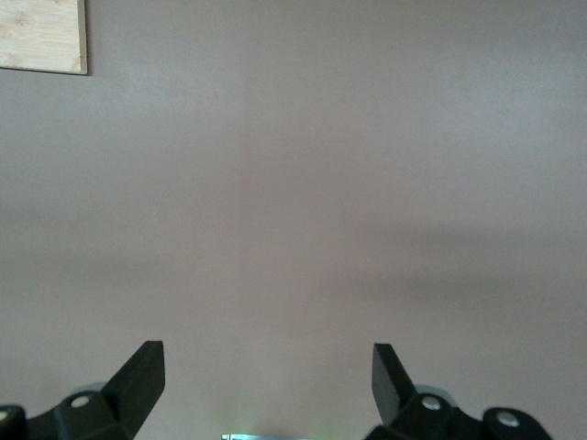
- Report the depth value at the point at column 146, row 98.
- around 530 mm
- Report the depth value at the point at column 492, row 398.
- around 642 mm
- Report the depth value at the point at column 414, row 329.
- around 613 mm
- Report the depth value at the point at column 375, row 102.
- around 529 mm
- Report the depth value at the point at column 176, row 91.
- around 528 mm
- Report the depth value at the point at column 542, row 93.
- around 523 mm
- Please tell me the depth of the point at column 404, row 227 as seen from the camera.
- around 572 mm
